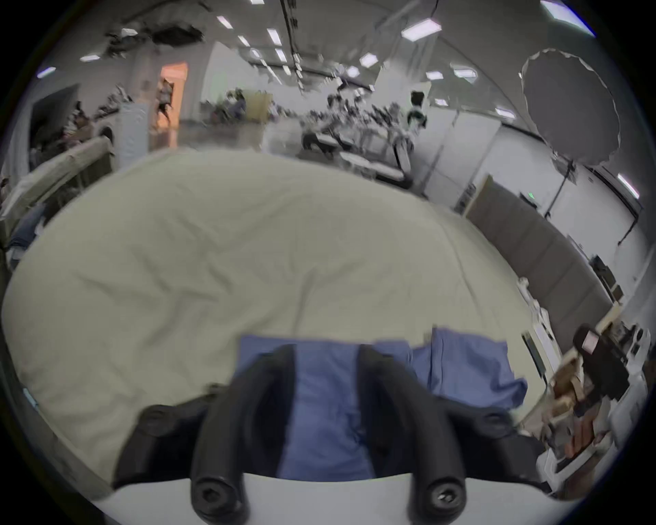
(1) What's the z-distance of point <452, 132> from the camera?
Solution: 236.7 centimetres
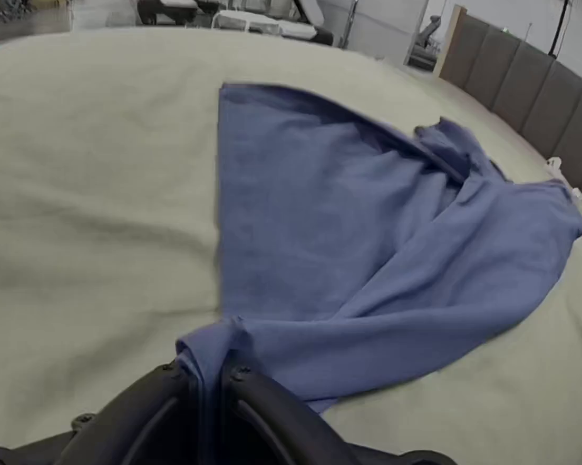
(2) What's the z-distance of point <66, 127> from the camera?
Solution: 21.2 centimetres
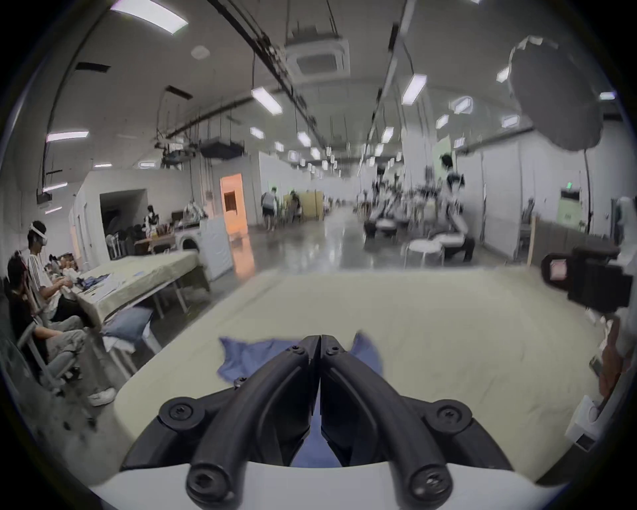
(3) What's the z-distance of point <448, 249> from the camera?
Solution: 219.8 centimetres
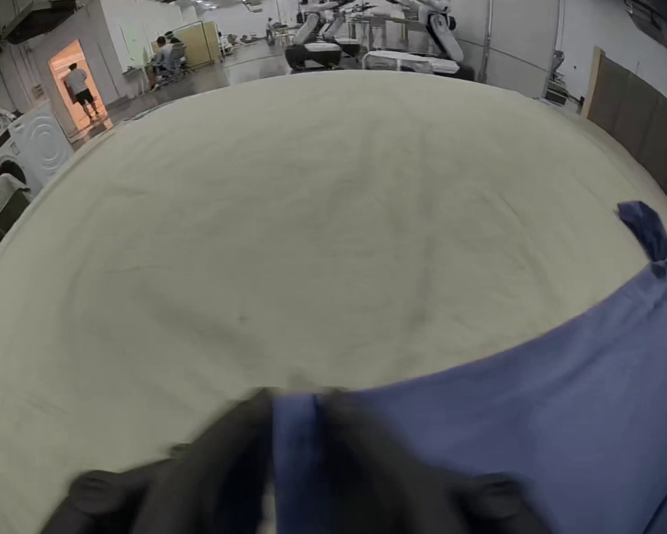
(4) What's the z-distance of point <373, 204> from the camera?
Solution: 18.2 centimetres
